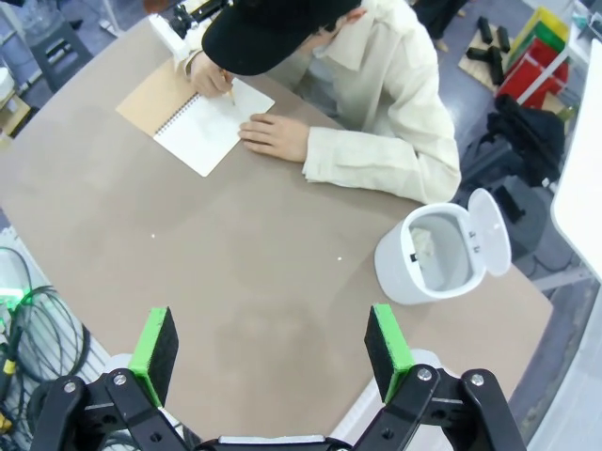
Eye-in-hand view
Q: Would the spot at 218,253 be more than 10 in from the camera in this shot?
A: Yes.
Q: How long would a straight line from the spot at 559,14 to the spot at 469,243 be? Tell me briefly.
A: Approximately 138 in.
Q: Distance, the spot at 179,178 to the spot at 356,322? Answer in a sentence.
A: They're about 16 in apart.
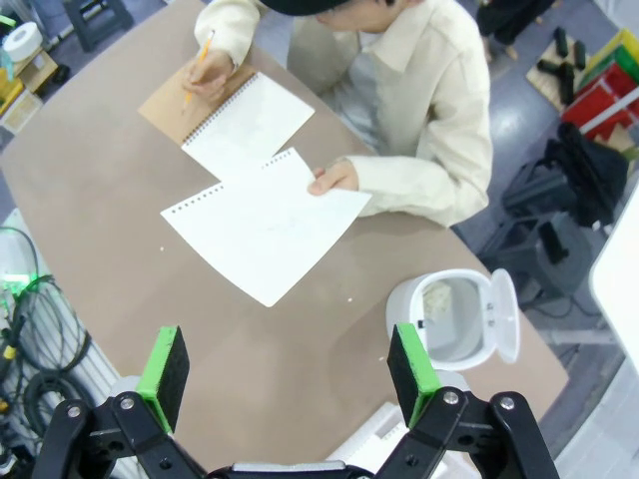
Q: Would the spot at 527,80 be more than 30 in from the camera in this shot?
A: Yes.
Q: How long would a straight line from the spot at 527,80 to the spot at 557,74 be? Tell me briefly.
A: Approximately 10 in.
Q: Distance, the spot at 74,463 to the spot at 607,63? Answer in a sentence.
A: They're about 101 in apart.
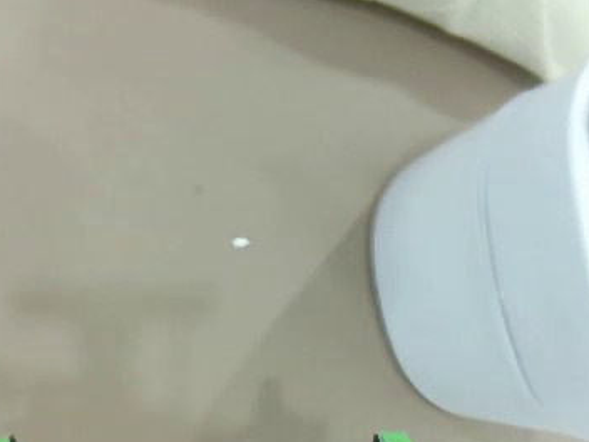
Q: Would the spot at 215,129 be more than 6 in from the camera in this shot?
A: Yes.
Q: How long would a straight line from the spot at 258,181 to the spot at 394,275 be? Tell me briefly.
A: Approximately 3 in.
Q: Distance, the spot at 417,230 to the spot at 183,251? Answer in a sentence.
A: They're about 4 in apart.
